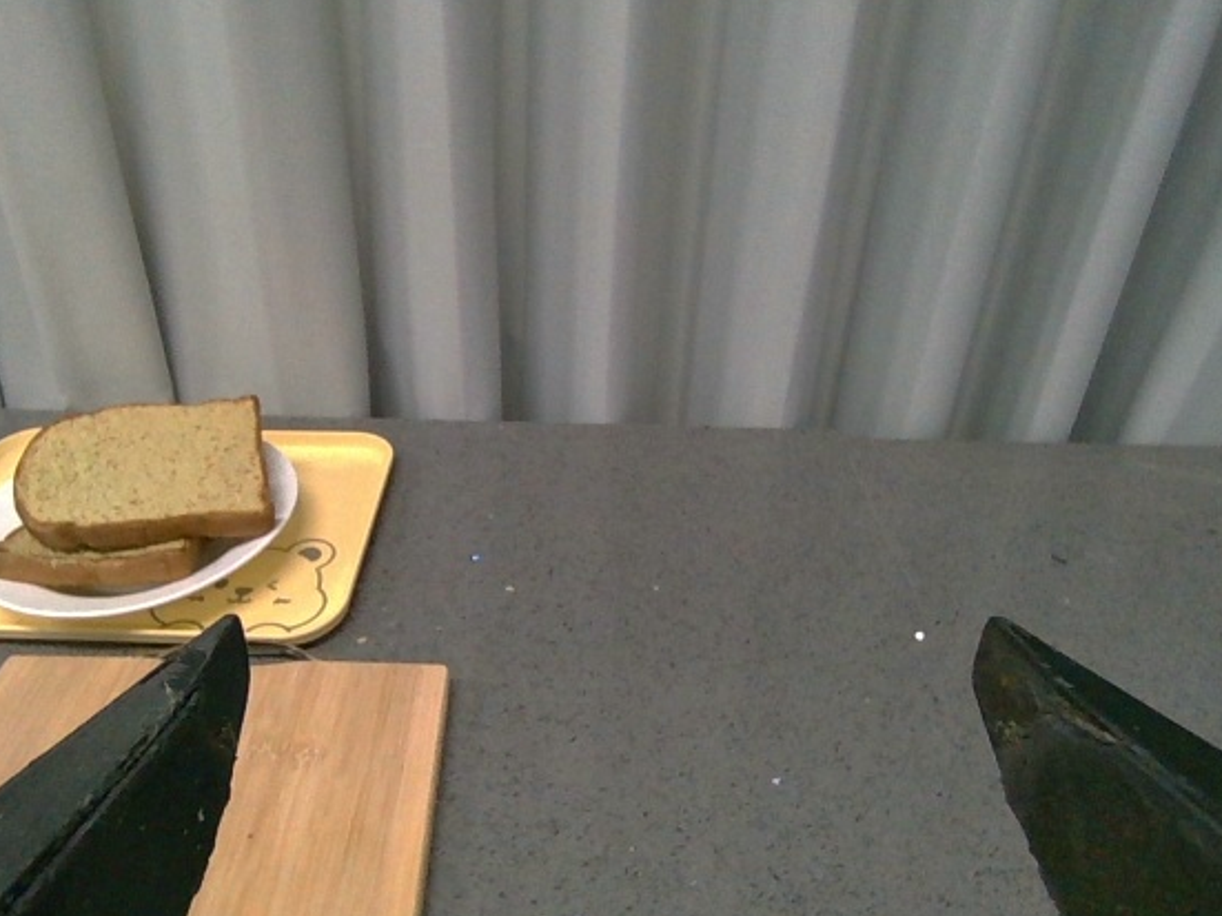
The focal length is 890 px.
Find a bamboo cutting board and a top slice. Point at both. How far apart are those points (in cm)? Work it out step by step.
Bamboo cutting board: pixel (324, 835), depth ~ 37.1 cm
Top slice: pixel (127, 475), depth ~ 51.9 cm
Difference in the image plane ~ 20.9 cm
Depth difference = 51.9 - 37.1 = 14.8 cm
Distance = sqrt(difference in the image plane**2 + depth difference**2) = sqrt(20.9**2 + 14.8**2) = 25.6 cm
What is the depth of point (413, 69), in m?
0.598
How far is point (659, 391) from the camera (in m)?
0.750
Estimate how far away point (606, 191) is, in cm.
64.3
